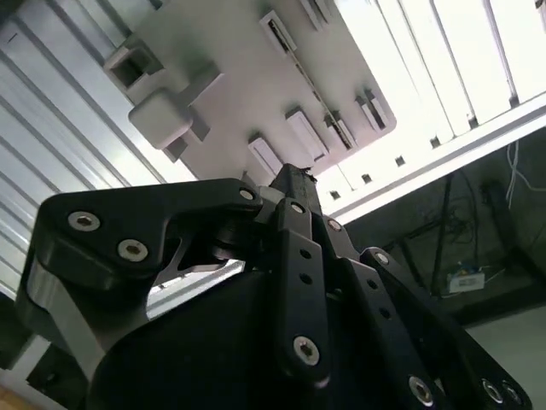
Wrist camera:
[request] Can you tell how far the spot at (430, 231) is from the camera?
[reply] 135.6 centimeters
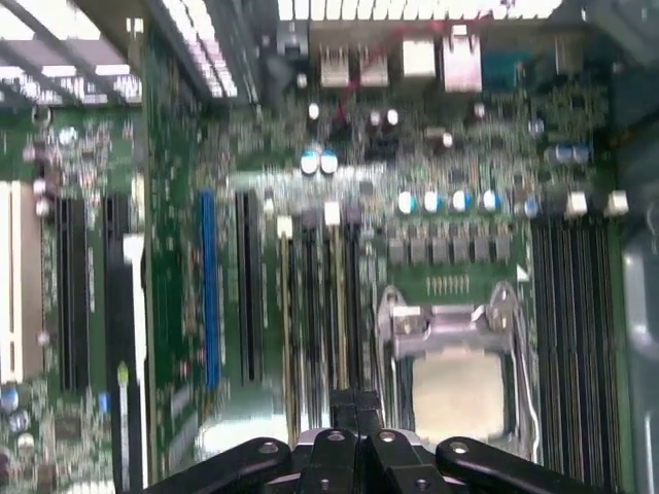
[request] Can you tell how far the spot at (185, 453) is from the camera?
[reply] 15.0 centimeters
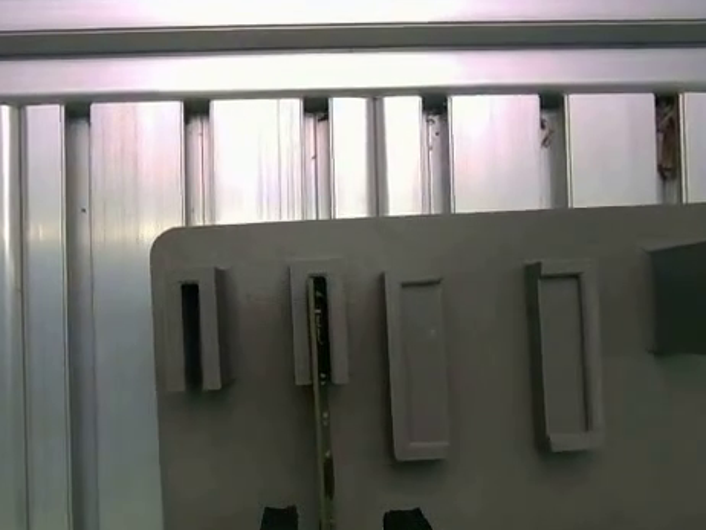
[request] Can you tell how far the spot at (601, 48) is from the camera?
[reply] 21.6 centimeters
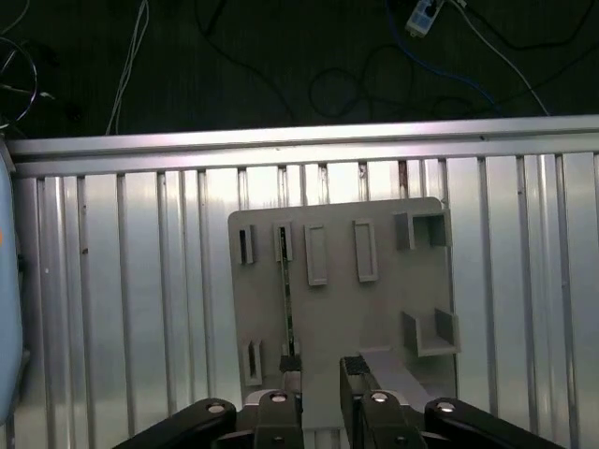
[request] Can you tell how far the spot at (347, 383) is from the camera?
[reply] 13.4 centimeters
